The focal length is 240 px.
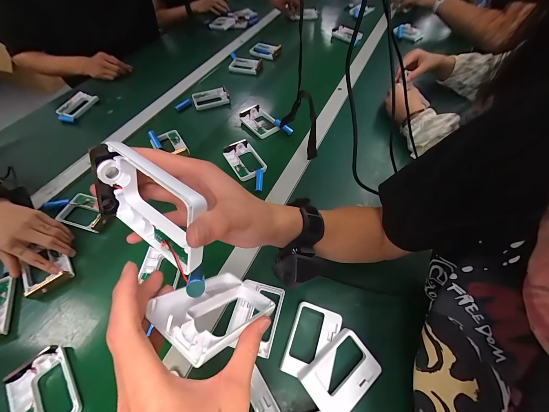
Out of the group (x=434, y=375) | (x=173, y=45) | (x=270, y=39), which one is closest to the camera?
(x=434, y=375)

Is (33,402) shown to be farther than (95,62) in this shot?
No

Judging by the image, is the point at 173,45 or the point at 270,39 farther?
the point at 173,45

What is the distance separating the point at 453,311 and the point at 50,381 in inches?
19.85

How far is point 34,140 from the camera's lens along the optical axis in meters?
0.671

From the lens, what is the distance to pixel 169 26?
3.561 ft

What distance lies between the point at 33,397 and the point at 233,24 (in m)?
1.223

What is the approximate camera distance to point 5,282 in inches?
16.02

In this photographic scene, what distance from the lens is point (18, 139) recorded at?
0.658 metres

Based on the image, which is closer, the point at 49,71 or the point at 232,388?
the point at 232,388

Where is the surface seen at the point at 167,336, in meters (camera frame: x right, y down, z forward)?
(-0.077, 0.093, 0.174)

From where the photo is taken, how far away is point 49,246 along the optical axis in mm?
406

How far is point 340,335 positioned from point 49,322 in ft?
1.470

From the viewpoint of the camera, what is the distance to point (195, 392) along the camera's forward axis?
144 millimetres

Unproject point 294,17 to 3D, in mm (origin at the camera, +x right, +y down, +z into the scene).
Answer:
(89, -845, 1087)

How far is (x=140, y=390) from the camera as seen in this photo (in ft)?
0.429

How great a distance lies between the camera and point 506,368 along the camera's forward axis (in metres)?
0.197

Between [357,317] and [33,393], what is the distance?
0.451 m

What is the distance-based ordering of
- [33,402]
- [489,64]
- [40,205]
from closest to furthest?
[33,402] < [40,205] < [489,64]

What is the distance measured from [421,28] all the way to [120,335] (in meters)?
1.203

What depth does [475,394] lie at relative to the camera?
214 millimetres

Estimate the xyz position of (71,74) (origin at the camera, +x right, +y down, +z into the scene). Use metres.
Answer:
(-0.707, -0.461, 0.846)

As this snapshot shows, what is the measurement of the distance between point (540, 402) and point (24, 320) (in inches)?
24.51
